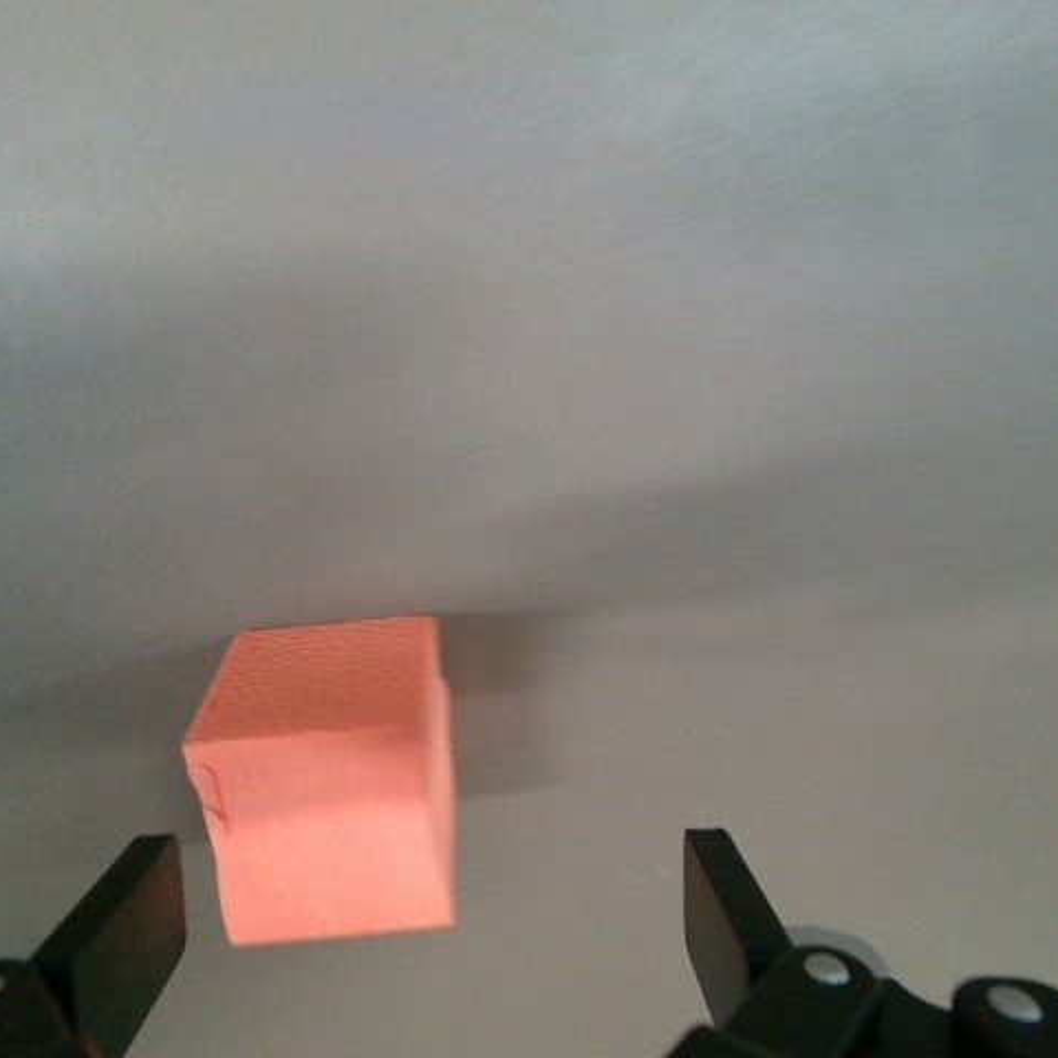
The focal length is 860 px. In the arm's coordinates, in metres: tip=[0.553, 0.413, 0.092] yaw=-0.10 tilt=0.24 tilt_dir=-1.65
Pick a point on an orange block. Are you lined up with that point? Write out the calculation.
Orange block: at (316, 748)
Where the gripper would land: (445, 672)
Gap right in the picture ~ -0.029 m
Gap up in the picture ~ -0.001 m
Picture right, in the arm's axes = (cos(yaw), sin(yaw)) = (cos(-0.10), sin(-0.10)) = (0.995, -0.100)
Picture up, in the arm's axes = (-sin(yaw), cos(yaw)) = (0.100, 0.995)
Move = gap right * picture right + gap up * picture up = -0.029 * (0.995, -0.100) + (-0.001) * (0.100, 0.995) = (-0.029, 0.002) m
New position = tip + move = (0.553, 0.413) + (-0.029, 0.002) = (0.524, 0.415) m
Length of the move = sqrt((-0.029)**2 + 0.002**2) = 0.029 m
Lined up (within 0.02 m)? 0.029 >= 0.02, so no
